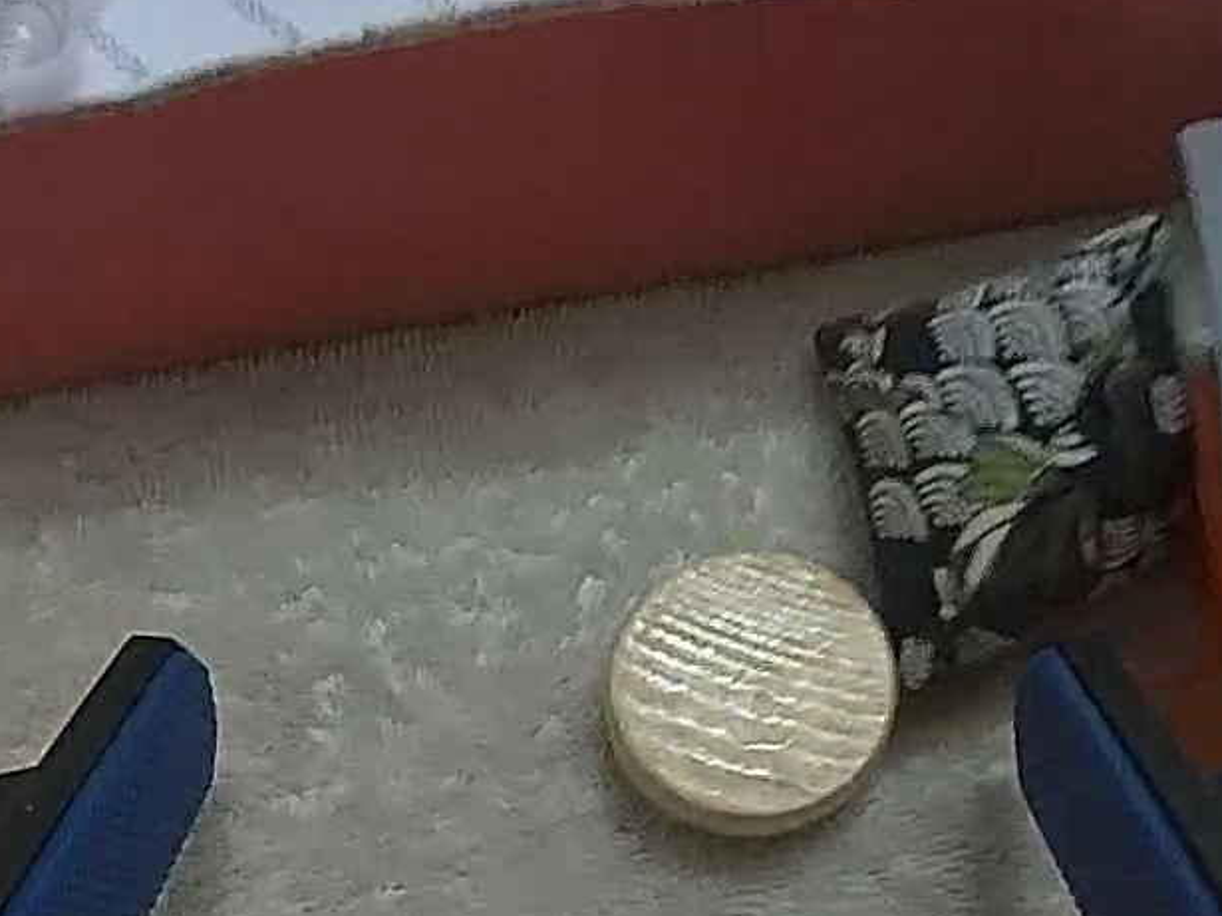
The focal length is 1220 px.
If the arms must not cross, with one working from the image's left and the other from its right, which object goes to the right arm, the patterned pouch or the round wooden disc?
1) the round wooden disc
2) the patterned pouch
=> 2)
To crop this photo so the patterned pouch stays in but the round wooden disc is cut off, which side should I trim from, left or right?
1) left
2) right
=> 1)
